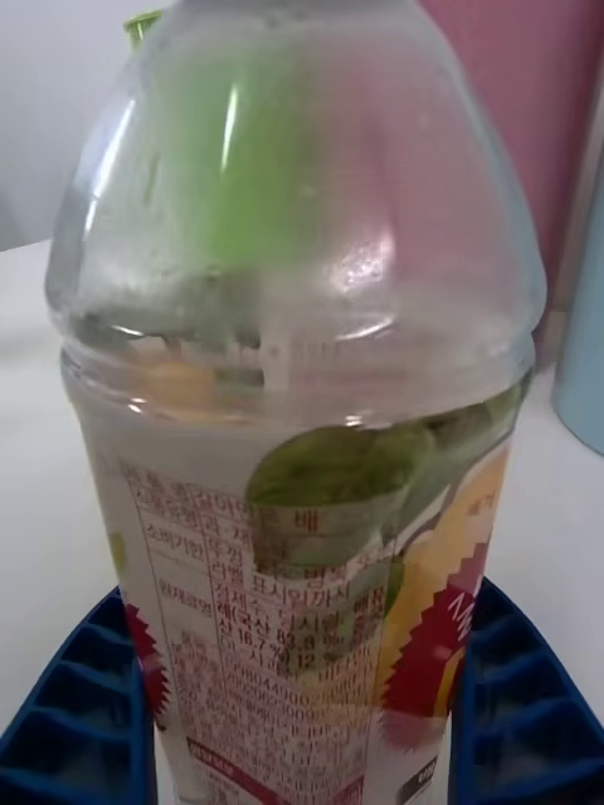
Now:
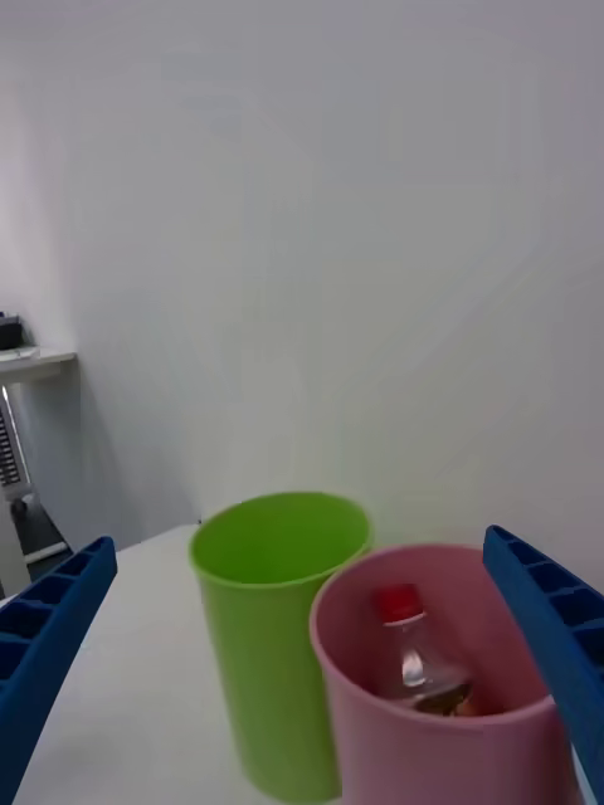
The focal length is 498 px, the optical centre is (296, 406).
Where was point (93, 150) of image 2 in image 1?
out of view
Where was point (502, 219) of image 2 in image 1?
out of view
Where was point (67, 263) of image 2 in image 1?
out of view
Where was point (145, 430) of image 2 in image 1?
[27, 127]
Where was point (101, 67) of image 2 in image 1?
out of view
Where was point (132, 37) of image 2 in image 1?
out of view
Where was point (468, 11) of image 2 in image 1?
out of view
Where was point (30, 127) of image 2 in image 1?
out of view
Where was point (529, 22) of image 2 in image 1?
out of view
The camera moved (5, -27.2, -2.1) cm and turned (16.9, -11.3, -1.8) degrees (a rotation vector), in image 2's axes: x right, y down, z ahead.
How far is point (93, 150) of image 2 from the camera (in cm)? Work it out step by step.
In image 1: out of view, so can't triangulate
Depth by eye ≈ 94.5 cm
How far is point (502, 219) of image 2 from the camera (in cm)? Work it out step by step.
In image 1: out of view, so can't triangulate
Depth by eye ≈ 40.0 cm
